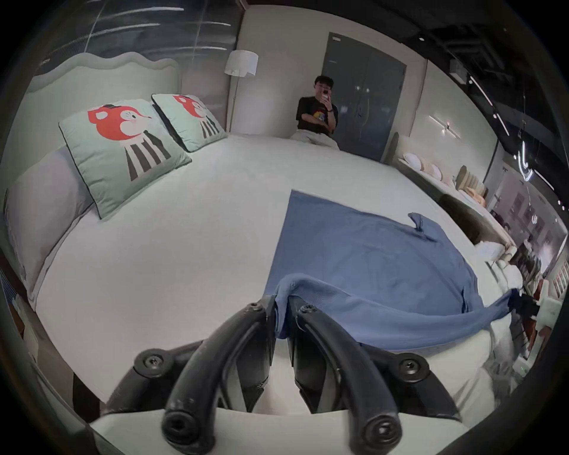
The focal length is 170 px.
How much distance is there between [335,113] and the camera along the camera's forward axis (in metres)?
1.443

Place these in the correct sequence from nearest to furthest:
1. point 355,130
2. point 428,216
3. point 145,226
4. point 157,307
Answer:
point 157,307, point 145,226, point 428,216, point 355,130

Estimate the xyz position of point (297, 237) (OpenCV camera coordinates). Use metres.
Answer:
(0.026, 0.020, 0.336)

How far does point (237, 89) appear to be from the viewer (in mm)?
1958

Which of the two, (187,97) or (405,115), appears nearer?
(187,97)

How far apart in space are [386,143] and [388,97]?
0.878 m

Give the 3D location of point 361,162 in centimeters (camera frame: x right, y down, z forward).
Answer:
(52.9, -44.8, 103.9)

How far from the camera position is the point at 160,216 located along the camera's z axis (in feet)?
1.028

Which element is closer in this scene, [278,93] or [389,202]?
[389,202]

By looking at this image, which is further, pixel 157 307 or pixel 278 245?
pixel 278 245

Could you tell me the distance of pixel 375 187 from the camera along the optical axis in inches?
26.75

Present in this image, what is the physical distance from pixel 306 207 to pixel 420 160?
299.2 centimetres

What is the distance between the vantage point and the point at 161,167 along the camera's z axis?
0.419 metres

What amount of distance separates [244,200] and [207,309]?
27.9cm

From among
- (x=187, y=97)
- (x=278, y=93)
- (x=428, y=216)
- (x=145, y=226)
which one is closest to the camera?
(x=145, y=226)

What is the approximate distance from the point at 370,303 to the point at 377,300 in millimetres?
34

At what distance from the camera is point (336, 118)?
1484 millimetres

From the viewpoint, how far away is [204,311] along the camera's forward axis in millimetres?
192

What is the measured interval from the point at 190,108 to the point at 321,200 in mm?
844

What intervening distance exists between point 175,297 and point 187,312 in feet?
0.102

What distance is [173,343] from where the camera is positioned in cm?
14.6

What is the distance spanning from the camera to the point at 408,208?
58.6cm

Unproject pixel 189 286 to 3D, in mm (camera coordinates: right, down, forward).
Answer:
(-141, 88, 214)
